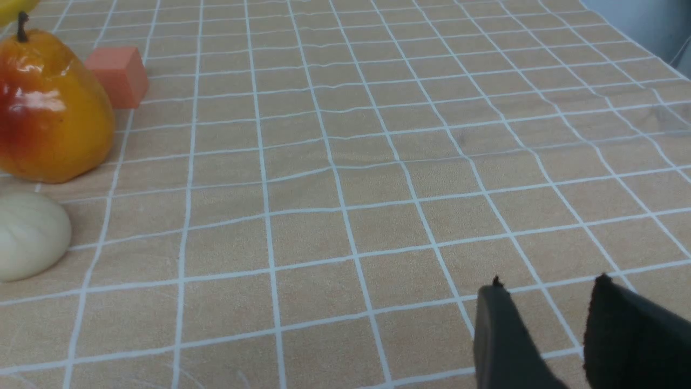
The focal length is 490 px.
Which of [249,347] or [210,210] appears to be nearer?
[249,347]

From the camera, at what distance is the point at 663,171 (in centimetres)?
33.5

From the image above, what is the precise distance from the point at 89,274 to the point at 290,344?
0.121m

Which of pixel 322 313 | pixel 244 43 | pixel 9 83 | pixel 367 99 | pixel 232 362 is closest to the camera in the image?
pixel 232 362

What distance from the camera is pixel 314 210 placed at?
30.5 centimetres

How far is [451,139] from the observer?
365mm

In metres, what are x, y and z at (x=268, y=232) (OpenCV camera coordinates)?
(-0.052, 0.017, 0.290)

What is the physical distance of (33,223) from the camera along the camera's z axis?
256 millimetres

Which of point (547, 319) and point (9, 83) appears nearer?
point (547, 319)

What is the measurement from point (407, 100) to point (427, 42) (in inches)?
4.62

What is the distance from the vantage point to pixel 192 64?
1.499ft

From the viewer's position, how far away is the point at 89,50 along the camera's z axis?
47.7cm

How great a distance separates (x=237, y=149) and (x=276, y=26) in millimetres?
227

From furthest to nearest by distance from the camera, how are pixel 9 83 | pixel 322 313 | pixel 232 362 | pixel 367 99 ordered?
1. pixel 367 99
2. pixel 9 83
3. pixel 322 313
4. pixel 232 362

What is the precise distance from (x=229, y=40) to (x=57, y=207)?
0.277 metres

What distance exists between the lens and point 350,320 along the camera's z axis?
24.3 cm

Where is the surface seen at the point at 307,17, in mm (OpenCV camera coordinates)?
(-53, -206, 543)

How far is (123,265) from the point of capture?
0.887 feet

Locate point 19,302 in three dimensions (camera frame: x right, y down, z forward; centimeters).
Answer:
(-17.3, 5.1, 25.2)

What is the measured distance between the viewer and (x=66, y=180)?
319 mm

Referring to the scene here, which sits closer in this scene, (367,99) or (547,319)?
(547,319)

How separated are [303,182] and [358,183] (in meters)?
0.036

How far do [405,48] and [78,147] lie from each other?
1.006ft
